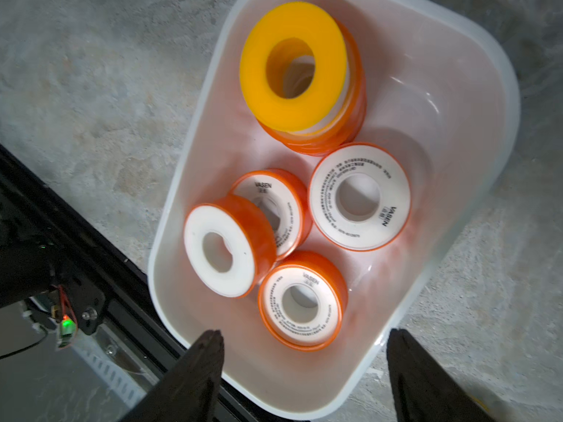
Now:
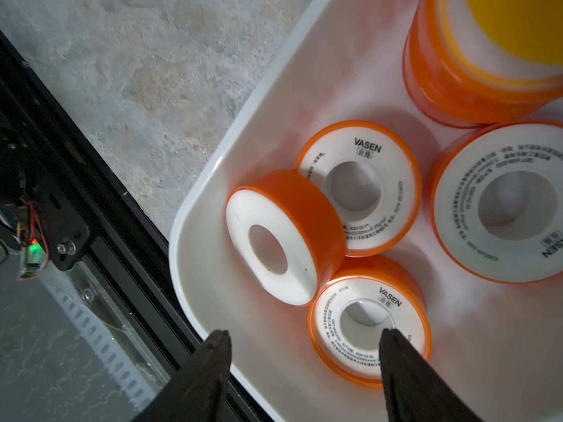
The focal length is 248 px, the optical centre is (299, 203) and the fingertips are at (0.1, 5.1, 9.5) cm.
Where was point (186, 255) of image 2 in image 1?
[161, 280]
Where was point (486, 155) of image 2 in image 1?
[329, 172]
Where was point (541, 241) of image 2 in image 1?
[379, 217]
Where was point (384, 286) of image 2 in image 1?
[305, 271]
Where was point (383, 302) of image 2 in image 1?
[308, 284]
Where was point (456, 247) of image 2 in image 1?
[333, 235]
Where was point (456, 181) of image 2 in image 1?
[318, 192]
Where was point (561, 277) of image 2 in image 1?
[398, 237]
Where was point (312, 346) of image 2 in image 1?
[266, 328]
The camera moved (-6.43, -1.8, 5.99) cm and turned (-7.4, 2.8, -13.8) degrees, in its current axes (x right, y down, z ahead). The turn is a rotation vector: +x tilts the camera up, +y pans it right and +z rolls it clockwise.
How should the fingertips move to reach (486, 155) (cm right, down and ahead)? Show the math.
Same point in image 1: (329, 172)
Lens distortion: small
With the camera's turn undone = (329, 172) rotated by (7.4, -2.8, 13.8) degrees = (328, 146)
Parallax in x = 328 - 486 = -158 px
Pixels from centre = 328 - 299 = 29 px
Depth = (focal length * move right - pixels from centre * move ahead) / parallax = (248 * (-6.43) - 29 * 5.99) / (-158) = (-1594.64 - 173.71) / (-158) = -1768.35 / (-158) = 11.2 cm
Right of the camera ≈ 8.5 cm
Down from the camera ≈ -2.0 cm
From the fingertips = (right, down, depth) - fingertips = (8.5, -2.0, 11.2) - (0.1, 5.1, 9.5) = (8.4, -7.1, 1.7) cm
Would closing now pinch that exact spot? no
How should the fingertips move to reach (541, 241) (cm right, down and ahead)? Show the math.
Same point in image 1: (379, 217)
Lens distortion: small
With the camera's turn undone = (379, 217) rotated by (7.4, -2.8, 13.8) degrees = (364, 202)
Parallax in x = 364 - 541 = -177 px
Pixels from centre = 364 - 299 = 65 px
Depth = (focal length * move right - pixels from centre * move ahead) / parallax = (248 * (-6.43) - 65 * 5.99) / (-177) = (-1594.64 - 389.35) / (-177) = -1983.99 / (-177) = 11.2 cm
Right of the camera = (x - centre x) * depth / focal length = (541 - 299) * 11.2 / 248 = 10.9 cm
Down from the camera = (y - centre y) * depth / focal length = (241 - 203) * 11.2 / 248 = 1.7 cm
From the fingertips = (right, down, depth) - fingertips = (10.9, 1.7, 11.2) - (0.1, 5.1, 9.5) = (10.8, -3.4, 1.7) cm
Would closing now pinch that exact spot? no
